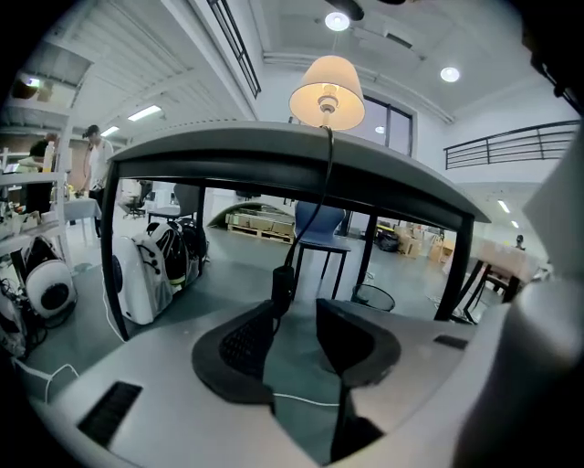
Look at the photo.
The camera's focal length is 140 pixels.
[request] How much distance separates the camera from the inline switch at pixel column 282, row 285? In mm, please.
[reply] I'd estimate 146 mm.
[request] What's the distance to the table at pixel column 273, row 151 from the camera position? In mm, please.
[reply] Its depth is about 156 mm.
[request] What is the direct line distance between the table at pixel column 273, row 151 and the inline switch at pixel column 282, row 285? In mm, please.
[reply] That's roughly 160 mm.
